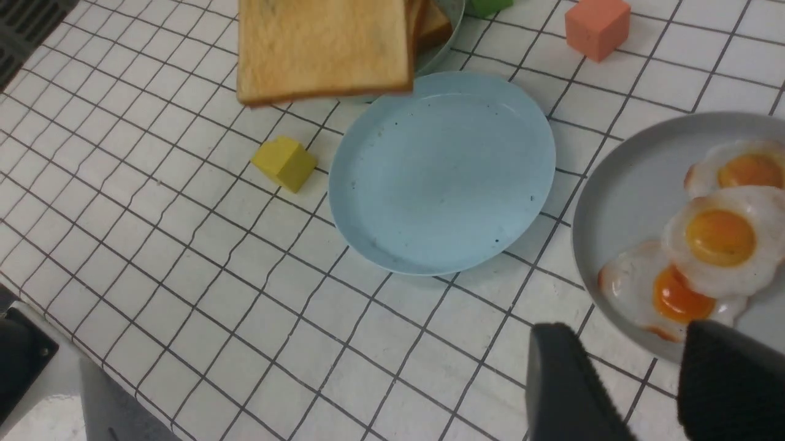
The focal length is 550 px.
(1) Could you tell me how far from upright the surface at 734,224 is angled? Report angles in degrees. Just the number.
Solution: 85
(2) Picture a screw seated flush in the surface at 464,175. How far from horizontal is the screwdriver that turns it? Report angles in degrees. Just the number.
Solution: 90
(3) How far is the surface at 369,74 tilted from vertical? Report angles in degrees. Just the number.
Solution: 68
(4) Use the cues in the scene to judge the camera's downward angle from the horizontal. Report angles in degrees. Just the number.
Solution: 57
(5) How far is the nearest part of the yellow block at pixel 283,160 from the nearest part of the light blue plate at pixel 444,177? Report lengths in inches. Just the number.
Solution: 1.1
